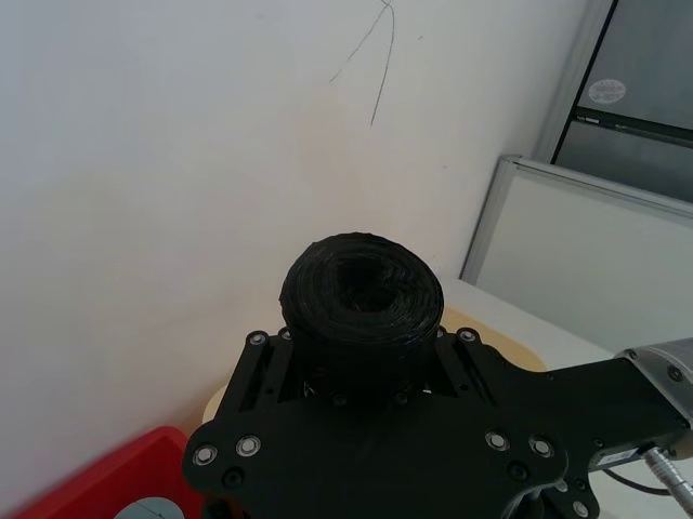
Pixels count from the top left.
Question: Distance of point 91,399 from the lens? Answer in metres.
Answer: approximately 0.296 m

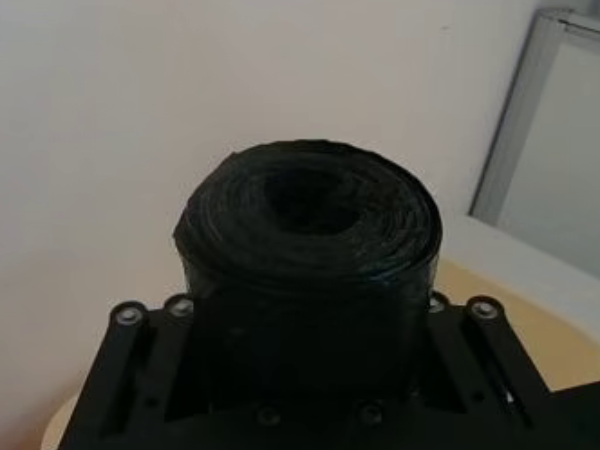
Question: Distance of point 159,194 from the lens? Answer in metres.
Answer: approximately 0.405 m

